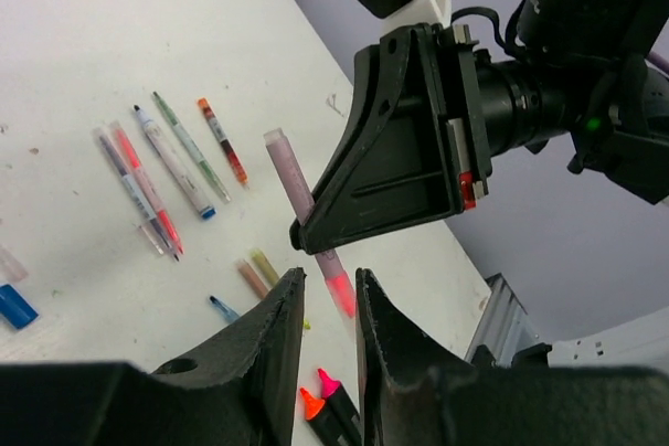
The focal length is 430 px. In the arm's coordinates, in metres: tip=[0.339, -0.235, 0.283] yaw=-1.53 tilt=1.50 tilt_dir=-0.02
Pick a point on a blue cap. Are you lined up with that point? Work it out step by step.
Blue cap: at (18, 311)
Where the gripper would land if it went straight down: (103, 405)
Error right in the picture ≈ -0.074 m
Error up in the picture ≈ 0.048 m
Picture right, in the arm's axes = (cos(yaw), sin(yaw)) = (cos(-1.53), sin(-1.53)) = (0.041, -0.999)
Picture up, in the arm's axes = (-sin(yaw), cos(yaw)) = (0.999, 0.041)
Move = error right × picture right + error up × picture up = -0.074 × (0.041, -0.999) + 0.048 × (0.999, 0.041) = (0.045, 0.076) m
Goal = tip + move = (0.339, -0.235) + (0.045, 0.076) = (0.384, -0.159) m
Distance to move = √(0.045² + 0.076²) = 0.088 m
Lined up (within 0.02 m)? 0.088 ≥ 0.02, so no
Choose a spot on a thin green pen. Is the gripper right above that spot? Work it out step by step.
Thin green pen: at (172, 120)
Where the gripper would land if it went straight down: (103, 405)
Error right in the picture ≈ -0.022 m (measured in the arm's xy plane; from this camera angle, the point appears right of the landing spot)
Error up in the picture ≈ 0.283 m
Picture right, in the arm's axes = (cos(yaw), sin(yaw)) = (cos(-1.53), sin(-1.53)) = (0.041, -0.999)
Picture up, in the arm's axes = (-sin(yaw), cos(yaw)) = (0.999, 0.041)
Move = error right × picture right + error up × picture up = -0.022 × (0.041, -0.999) + 0.283 × (0.999, 0.041) = (0.282, 0.034) m
Goal = tip + move = (0.339, -0.235) + (0.282, 0.034) = (0.621, -0.201) m
Distance to move = √(0.282² + 0.034²) = 0.284 m
Lined up (within 0.02 m)? 0.284 ≥ 0.02, so no
